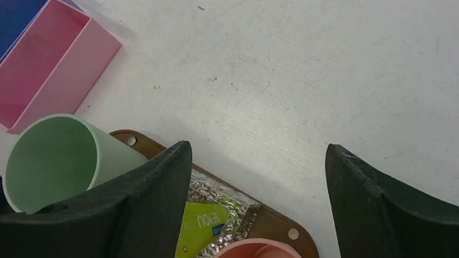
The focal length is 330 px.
The side offset from the fingertips to the brown oval tray at (271, 225) works out to 1.1 centimeters to the right.
The gripper's remaining advance to be level with the brown oval tray at (271, 225) is 5.0 centimeters.
